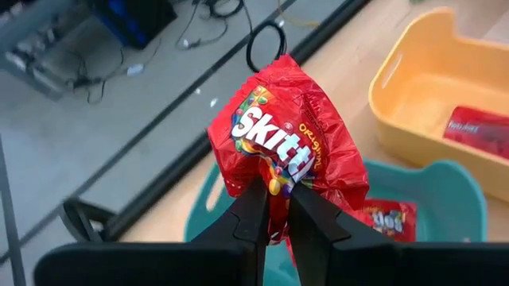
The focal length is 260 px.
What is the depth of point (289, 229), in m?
0.096
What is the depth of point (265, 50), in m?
1.575
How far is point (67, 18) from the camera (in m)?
2.182
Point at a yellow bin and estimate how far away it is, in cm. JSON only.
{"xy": [444, 71], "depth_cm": 28.9}
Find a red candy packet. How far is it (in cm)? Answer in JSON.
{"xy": [280, 136], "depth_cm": 9.6}
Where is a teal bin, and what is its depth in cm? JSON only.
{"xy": [441, 187], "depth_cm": 19.8}
